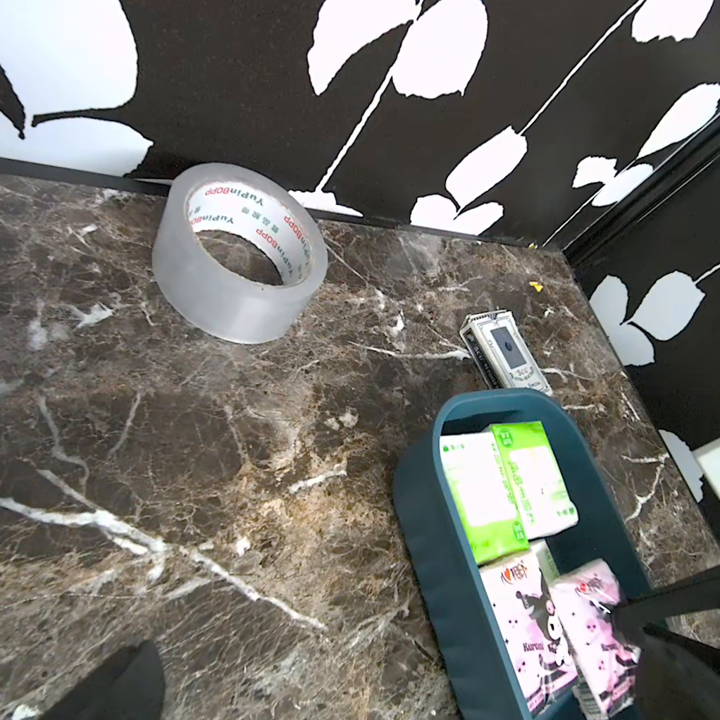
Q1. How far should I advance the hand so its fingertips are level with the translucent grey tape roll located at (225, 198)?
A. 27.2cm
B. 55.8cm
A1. A. 27.2cm

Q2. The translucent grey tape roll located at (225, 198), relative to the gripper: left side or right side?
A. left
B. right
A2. A. left

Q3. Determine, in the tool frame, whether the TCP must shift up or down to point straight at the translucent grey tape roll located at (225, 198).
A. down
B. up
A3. B. up

